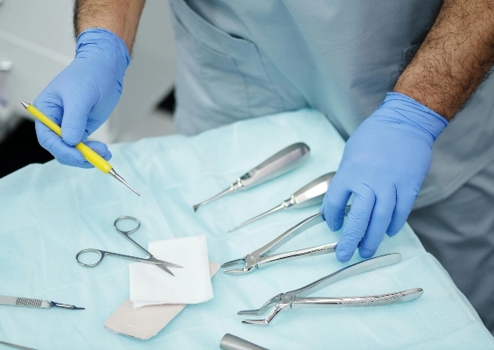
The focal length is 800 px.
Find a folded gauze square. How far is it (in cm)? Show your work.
Position in the image: (168, 283)
Edge pixels: (130, 295), (207, 257)
Span in pixels = √((207 − 130)² + (295 − 257)²) = 86 px
Physical span ≈ 7.9 cm
Depth = focal length × physical span / span in pixels = 800 × 7.9 / 86 = 73.5 cm
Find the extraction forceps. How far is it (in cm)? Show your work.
Position in the image: (334, 302)
Edge pixels: (239, 312), (419, 288)
Span in pixels = √((419 − 239)² + (312 − 288)²) = 182 px
Physical span ≈ 16.3 cm
Depth = focal length × physical span / span in pixels = 800 × 16.3 / 182 = 71.6 cm
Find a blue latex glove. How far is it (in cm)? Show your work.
Position in the image: (381, 173)
Edge pixels: (341, 261), (416, 101)
Span in pixels = √((416 − 341)² + (261 − 101)²) = 177 px
Physical span ≈ 17.2 cm
Depth = focal length × physical span / span in pixels = 800 × 17.2 / 177 = 77.7 cm
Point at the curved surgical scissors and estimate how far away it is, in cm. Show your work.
Position in the image: (129, 257)
Edge pixels: (77, 253), (180, 266)
Span in pixels = √((180 − 77)² + (266 − 253)²) = 104 px
Physical span ≈ 9.8 cm
Depth = focal length × physical span / span in pixels = 800 × 9.8 / 104 = 75.4 cm
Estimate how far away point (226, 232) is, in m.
0.801
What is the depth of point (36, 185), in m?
0.819
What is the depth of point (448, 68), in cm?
81.5
